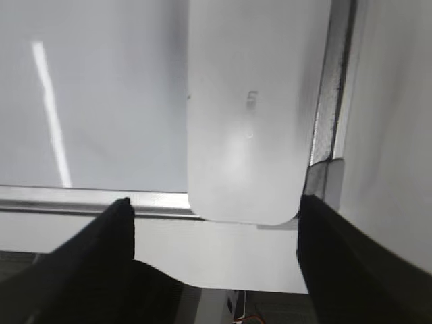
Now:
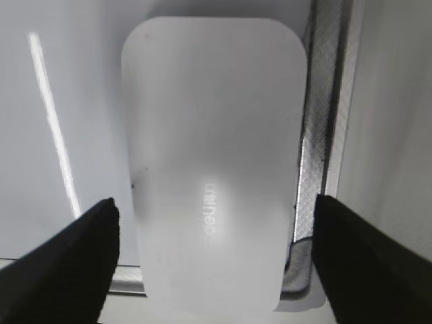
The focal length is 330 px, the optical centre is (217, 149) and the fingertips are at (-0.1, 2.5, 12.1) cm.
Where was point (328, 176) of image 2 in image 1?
[342, 104]
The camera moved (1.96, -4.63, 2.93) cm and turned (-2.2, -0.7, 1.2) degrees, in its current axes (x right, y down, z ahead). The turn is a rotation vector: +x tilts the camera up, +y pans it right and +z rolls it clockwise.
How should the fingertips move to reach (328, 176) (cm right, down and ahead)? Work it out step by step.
Same point in image 1: (342, 104)
Lens distortion: small
Without the rotation = (342, 104) rotated by (2.2, 0.7, -1.2) degrees = (346, 88)
Parallax in y = 88 - 176 = -88 px
Pixels from centre = 88 - 149 = -61 px
Depth = (focal length · move down - pixels from centre · move ahead) / parallax = (330 · (-4.63) - (-61) · 2.93) / (-88) = (-1527.9 - (-178.73)) / (-88) = -1349.17 / (-88) = 15.3 cm
Right of the camera = (x - centre x) · depth / focal length = (328 - 217) · 15.3 / 330 = 5.1 cm
Down from the camera = (y - centre y) · depth / focal length = (176 - 149) · 15.3 / 330 = 1.3 cm
From the fingertips = (right, down, depth) - fingertips = (5.1, 1.3, 15.3) - (-0.1, 2.5, 12.1) = (5.2, -1.2, 3.2) cm
Is that point where the fingertips would close? no
